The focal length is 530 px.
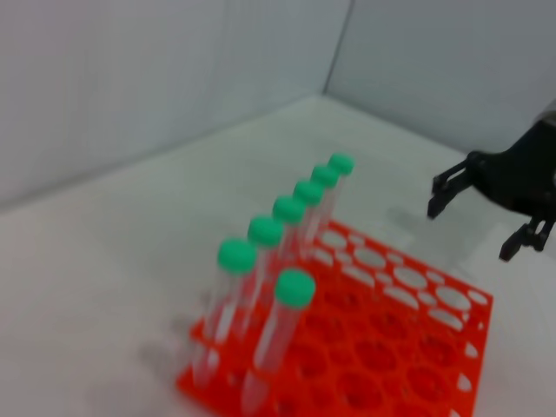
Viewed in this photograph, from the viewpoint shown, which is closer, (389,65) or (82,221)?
(82,221)

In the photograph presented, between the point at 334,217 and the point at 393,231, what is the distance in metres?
0.070

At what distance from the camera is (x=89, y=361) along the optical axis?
0.343 meters

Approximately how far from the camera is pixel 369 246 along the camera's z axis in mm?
450

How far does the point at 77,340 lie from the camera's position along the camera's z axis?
354 mm

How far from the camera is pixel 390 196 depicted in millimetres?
670

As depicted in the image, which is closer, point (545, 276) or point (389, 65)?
point (545, 276)

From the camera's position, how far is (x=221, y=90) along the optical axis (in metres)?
0.659

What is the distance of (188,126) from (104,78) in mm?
161

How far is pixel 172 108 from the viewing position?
58.6cm

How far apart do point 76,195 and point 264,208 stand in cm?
18.6

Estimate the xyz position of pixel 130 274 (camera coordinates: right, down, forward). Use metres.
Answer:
(-0.112, 0.051, 0.420)

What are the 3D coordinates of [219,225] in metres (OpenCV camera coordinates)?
(-0.051, 0.014, 0.511)

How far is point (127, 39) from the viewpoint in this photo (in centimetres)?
48.1

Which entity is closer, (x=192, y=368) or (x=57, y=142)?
(x=192, y=368)

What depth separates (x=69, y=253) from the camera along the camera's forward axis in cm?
42.0

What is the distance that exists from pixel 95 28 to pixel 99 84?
0.052m

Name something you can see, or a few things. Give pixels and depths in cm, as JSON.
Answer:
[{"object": "rack", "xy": [391, 347], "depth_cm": 35.1}]
